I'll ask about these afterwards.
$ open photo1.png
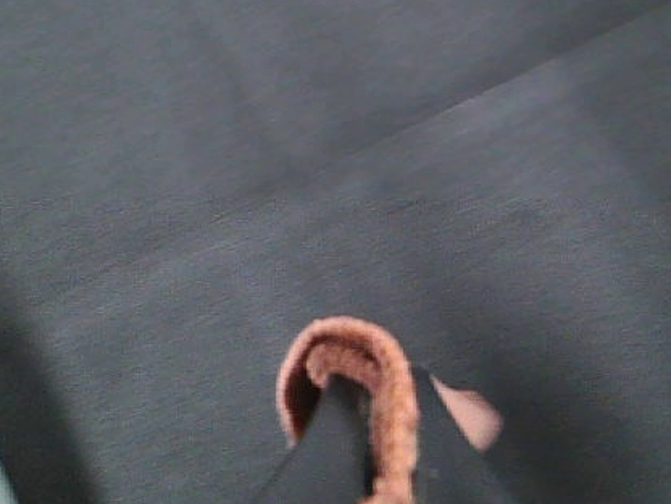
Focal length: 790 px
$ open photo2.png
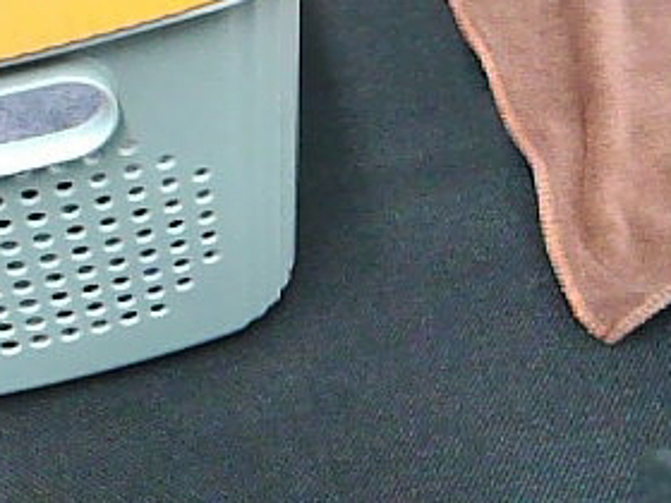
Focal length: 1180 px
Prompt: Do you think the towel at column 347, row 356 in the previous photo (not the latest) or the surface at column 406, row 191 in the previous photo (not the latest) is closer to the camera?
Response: The towel at column 347, row 356 in the previous photo (not the latest)

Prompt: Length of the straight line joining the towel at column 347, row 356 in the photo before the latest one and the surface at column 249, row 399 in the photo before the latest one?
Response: 15.7 inches

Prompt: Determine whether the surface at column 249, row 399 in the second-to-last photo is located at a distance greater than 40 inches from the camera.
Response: No

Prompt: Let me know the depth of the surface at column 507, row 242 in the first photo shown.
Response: 20.4 inches

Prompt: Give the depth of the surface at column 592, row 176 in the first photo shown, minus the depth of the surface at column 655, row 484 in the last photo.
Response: 16.2 inches

